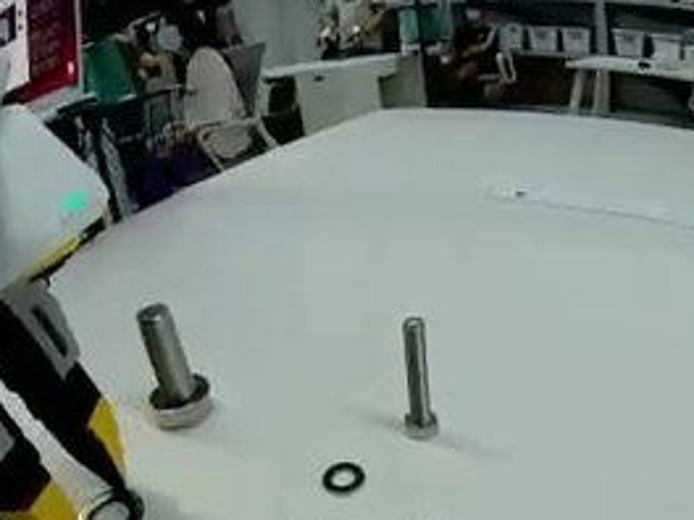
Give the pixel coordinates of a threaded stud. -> (169, 366)
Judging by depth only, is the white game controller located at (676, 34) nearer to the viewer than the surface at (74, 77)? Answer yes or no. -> I can't find the white game controller in this picture.
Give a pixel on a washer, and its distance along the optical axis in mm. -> (111, 518), 227 mm
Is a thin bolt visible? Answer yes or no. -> yes
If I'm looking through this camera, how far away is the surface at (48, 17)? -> about 684 mm
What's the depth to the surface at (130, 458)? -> about 268 mm
